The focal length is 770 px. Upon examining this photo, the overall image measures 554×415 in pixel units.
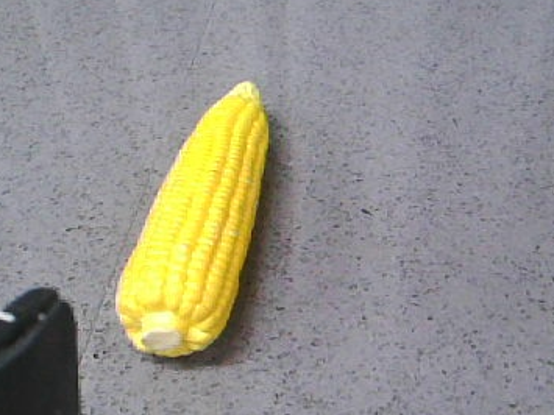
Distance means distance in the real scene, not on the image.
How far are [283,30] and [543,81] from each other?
0.187 m

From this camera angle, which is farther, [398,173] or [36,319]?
[398,173]

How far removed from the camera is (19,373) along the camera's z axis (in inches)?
3.95

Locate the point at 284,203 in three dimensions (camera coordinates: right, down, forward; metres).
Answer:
(0.004, -0.002, 0.420)

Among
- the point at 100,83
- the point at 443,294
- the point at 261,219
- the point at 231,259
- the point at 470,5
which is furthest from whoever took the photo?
the point at 470,5

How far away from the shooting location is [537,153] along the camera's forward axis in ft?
1.455

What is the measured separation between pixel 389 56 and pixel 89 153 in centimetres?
21.2

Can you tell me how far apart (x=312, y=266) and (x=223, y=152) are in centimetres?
7.2

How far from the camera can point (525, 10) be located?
563 mm

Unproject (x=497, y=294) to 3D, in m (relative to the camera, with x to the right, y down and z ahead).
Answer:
(0.105, 0.041, 0.370)

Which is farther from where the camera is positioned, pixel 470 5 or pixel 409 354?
pixel 470 5

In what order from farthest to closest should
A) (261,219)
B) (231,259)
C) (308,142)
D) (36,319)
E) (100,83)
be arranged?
(100,83) > (308,142) > (261,219) > (231,259) > (36,319)

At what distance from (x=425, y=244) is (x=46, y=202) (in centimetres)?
20.6

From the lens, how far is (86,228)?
413 millimetres

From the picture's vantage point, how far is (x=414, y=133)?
0.461m

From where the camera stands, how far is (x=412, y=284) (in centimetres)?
37.6

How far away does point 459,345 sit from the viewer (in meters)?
0.350

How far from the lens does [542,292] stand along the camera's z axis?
0.370 metres

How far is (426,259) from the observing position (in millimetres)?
387

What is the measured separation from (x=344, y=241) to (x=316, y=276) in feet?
0.092

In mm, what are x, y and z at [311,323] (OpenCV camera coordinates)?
(16, 53, 362)

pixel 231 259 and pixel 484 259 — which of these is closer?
pixel 231 259

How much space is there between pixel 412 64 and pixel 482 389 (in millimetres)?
251
